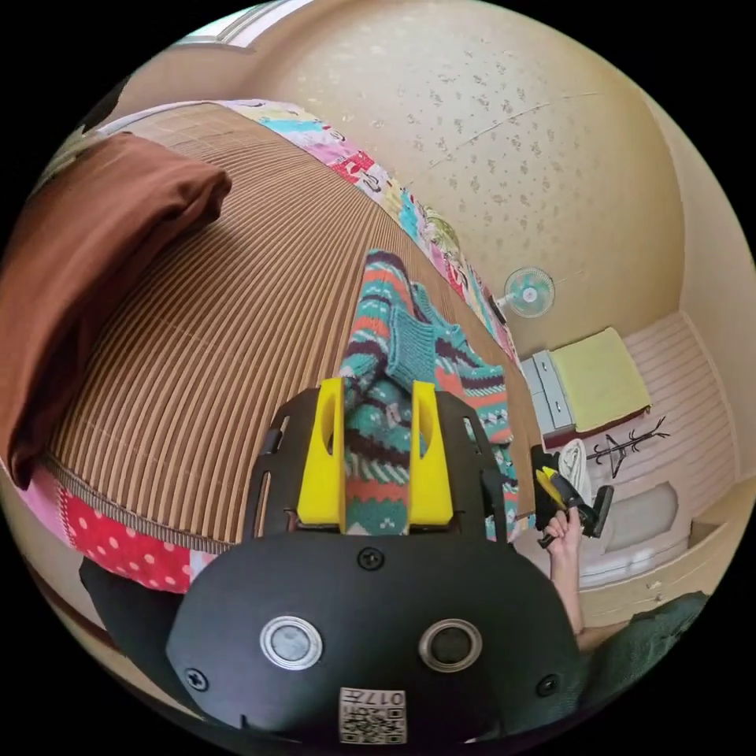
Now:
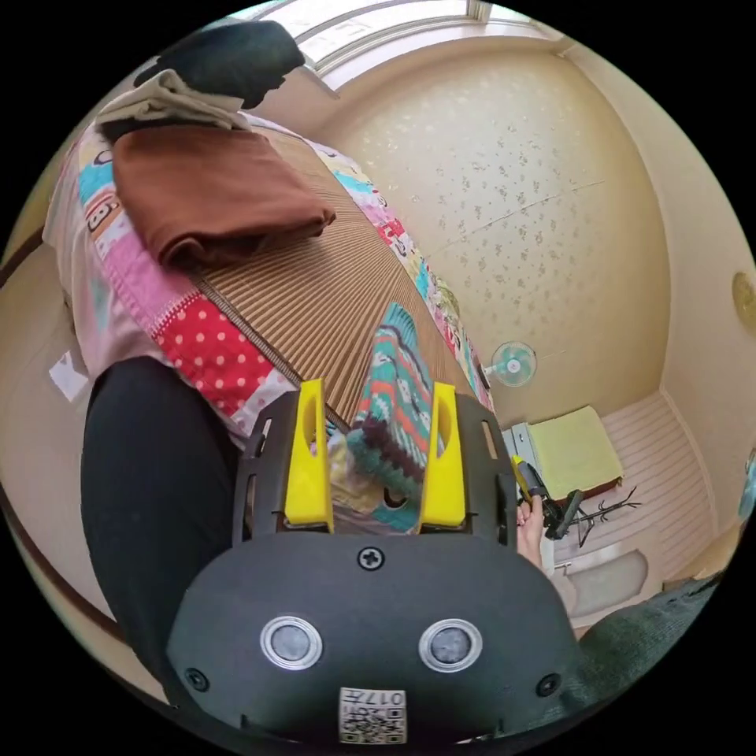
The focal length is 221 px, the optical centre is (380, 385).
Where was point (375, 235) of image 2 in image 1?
[331, 177]
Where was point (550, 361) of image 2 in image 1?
[566, 284]
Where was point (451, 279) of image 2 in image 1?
[442, 206]
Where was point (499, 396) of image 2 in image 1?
[517, 328]
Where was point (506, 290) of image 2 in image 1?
[509, 210]
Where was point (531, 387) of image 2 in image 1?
[549, 314]
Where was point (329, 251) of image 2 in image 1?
[244, 233]
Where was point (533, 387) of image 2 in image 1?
[551, 313]
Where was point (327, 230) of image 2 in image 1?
[240, 198]
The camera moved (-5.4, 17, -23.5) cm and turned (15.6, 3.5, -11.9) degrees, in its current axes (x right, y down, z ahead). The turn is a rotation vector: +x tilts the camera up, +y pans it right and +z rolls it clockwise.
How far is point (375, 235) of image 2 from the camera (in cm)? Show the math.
Same point in image 1: (331, 177)
Lens distortion: too large to triangulate
Estimated depth ≈ 104.9 cm
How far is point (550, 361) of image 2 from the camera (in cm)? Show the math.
Same point in image 1: (566, 284)
Lens distortion: too large to triangulate
Estimated depth ≈ 257.8 cm
